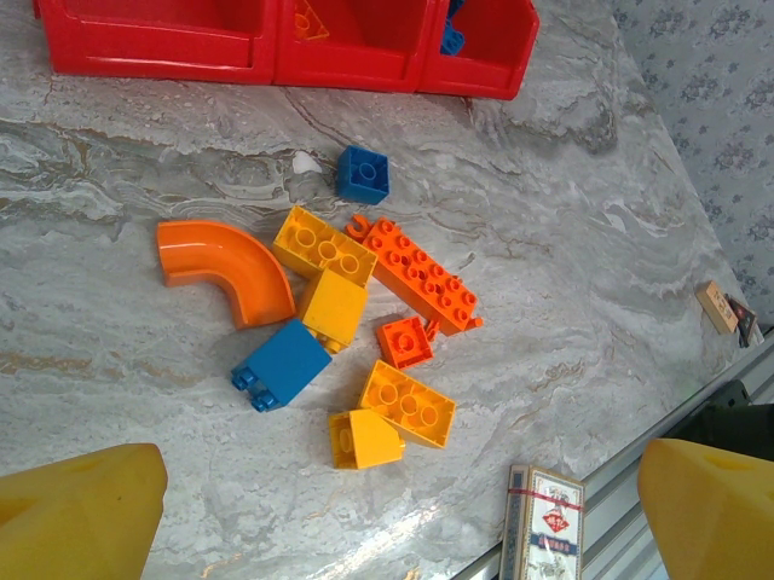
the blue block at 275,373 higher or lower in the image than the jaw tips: higher
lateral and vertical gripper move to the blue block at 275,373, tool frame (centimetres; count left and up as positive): 6.4, -7.4
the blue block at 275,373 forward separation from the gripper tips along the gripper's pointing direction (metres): 0.135
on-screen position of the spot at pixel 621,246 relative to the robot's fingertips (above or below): above
